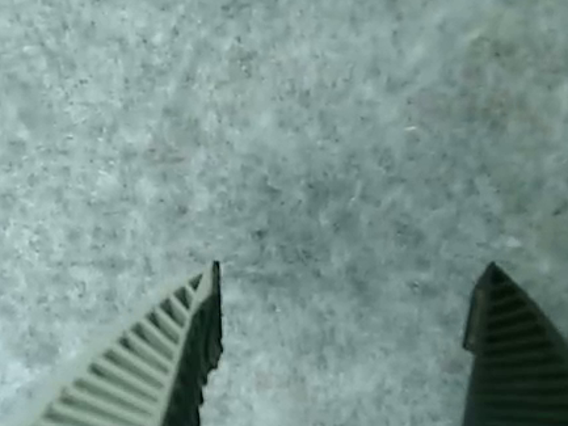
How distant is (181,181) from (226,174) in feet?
0.035

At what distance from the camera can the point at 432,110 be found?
139 mm

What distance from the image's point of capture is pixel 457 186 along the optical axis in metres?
0.141

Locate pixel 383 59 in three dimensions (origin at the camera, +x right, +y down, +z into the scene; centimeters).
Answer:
(2.3, -3.6, 13.8)

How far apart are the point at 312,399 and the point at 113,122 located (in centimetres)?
8.2

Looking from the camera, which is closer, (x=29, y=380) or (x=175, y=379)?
(x=175, y=379)

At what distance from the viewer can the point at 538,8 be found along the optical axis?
5.40 inches

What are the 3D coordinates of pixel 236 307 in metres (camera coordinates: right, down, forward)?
(-0.011, 0.023, 0.144)

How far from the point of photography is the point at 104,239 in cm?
14.3

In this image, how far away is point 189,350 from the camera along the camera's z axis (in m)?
0.102

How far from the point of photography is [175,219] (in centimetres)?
14.2

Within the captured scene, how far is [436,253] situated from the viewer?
143mm

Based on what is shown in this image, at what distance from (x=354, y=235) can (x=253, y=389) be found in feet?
0.149

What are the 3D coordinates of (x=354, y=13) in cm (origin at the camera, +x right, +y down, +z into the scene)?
(1.6, -4.6, 13.6)

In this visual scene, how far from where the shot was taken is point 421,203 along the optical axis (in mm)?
142

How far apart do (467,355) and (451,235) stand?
30 mm

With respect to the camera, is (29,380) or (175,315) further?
(29,380)

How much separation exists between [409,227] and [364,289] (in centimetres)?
1.9

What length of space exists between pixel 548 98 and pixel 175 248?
0.313 feet

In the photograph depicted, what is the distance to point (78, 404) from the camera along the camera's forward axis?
88 mm

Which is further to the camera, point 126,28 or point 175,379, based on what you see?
point 126,28
